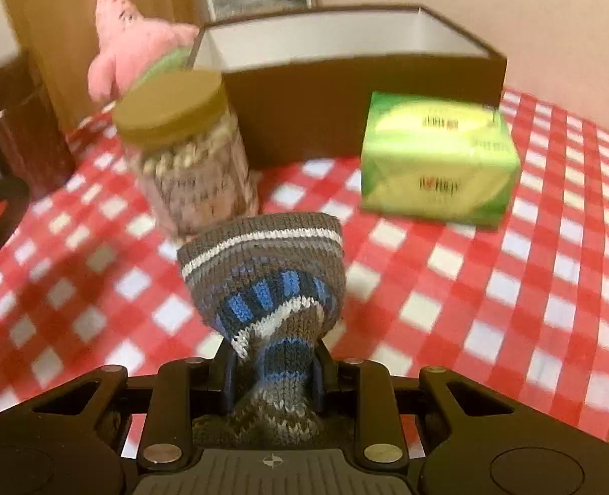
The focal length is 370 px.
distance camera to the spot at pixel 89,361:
25.4 centimetres
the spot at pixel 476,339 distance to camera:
25.3 centimetres
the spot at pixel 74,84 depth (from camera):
50.5 centimetres
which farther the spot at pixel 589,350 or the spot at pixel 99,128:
the spot at pixel 99,128
